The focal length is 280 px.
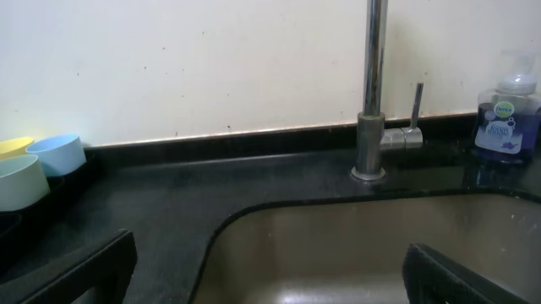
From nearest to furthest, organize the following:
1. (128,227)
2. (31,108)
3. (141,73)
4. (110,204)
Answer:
(128,227) → (110,204) → (141,73) → (31,108)

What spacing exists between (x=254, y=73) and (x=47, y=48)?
346mm

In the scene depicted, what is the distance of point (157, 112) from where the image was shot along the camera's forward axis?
49.5 cm

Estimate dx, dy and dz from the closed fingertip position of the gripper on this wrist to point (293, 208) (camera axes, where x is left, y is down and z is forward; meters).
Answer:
(-0.034, 0.041, 0.294)

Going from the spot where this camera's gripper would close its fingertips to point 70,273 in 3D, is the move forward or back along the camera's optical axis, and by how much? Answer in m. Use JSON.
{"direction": "back", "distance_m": 0.029}

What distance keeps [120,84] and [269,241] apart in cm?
36.7

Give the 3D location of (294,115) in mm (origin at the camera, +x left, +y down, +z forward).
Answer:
(-44, -69, 488)

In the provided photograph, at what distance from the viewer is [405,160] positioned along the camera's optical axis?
444 millimetres

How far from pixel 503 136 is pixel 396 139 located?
0.528 feet

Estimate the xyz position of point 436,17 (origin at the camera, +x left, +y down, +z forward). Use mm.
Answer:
(-254, -209, 417)

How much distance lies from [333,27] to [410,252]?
16.10 inches

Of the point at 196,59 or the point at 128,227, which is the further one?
the point at 196,59

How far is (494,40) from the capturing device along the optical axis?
42.8 cm

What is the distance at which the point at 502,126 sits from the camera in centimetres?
39.2

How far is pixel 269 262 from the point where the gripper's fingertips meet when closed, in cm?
35.6

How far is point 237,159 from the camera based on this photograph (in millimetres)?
511

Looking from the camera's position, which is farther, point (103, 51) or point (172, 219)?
point (103, 51)

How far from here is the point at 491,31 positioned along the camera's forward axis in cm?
42.3

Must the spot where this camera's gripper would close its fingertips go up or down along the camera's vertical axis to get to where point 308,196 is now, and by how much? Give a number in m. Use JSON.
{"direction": "down", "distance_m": 0.025}

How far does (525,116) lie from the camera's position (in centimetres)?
37.6

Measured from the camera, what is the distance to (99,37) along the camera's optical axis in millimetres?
445

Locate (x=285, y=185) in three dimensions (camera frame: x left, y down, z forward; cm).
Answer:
(-2.4, 4.7, 42.4)

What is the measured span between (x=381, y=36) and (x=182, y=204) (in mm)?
351

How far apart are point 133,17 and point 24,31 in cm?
18.3

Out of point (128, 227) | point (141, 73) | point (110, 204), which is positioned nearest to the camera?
point (128, 227)

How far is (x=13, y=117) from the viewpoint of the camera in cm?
51.2
